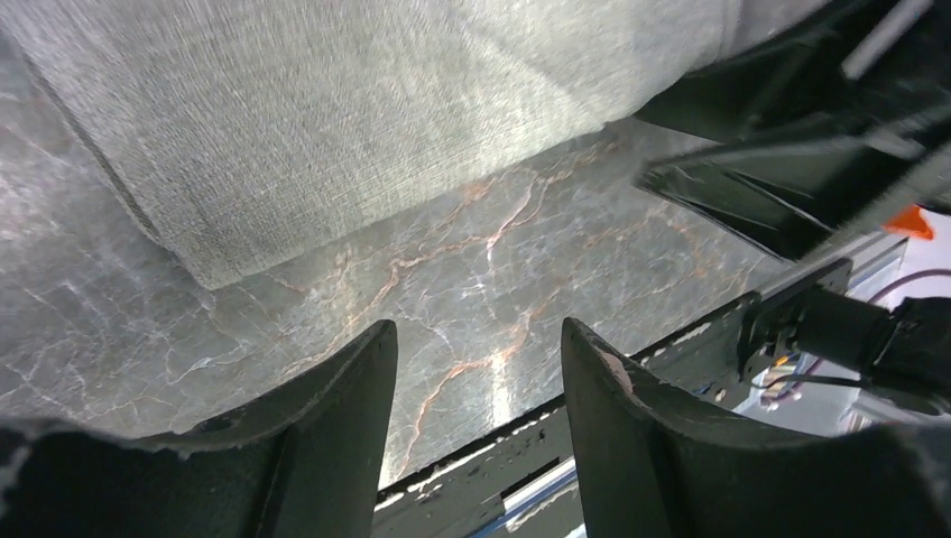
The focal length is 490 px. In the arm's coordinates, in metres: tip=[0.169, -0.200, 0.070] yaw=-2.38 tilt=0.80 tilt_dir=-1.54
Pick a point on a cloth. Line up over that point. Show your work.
Cloth: at (278, 118)
Where the gripper would land: (390, 276)
Gap right in the image ≈ -0.039 m
Gap up in the image ≈ 0.063 m
Image right, in the arm's axes = (cos(yaw), sin(yaw)) = (cos(-2.38), sin(-2.38)) = (-0.724, -0.690)
Image up, in the arm's axes = (-sin(yaw), cos(yaw)) = (0.690, -0.724)
Move = gap right × image right + gap up × image up = -0.039 × (-0.724, -0.690) + 0.063 × (0.690, -0.724) = (0.072, -0.019) m
Target = tip + move = (0.169, -0.200) + (0.072, -0.019) = (0.241, -0.219) m
Distance to move = √(0.072² + (-0.019)²) = 0.074 m
Lined up already (within 0.02 m)? 0.074 ≥ 0.02, so no
